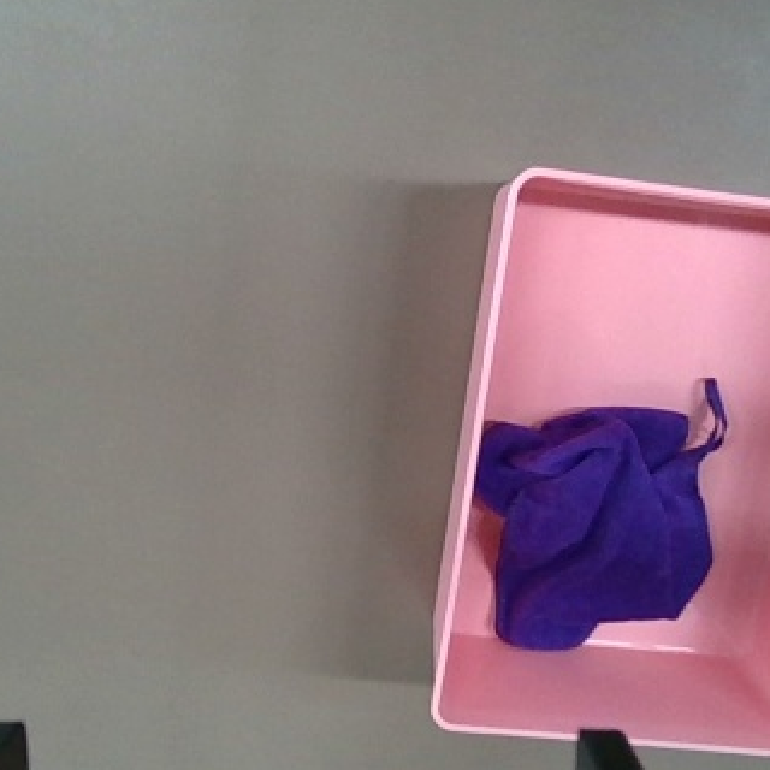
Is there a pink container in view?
Yes, there is a pink container on the right.
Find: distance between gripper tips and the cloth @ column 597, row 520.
It's 44.1 centimeters.
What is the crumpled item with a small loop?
It is a purple cloth.
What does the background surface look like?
It is a plain, smooth grey surface.
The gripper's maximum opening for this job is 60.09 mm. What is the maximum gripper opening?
60.09 mm
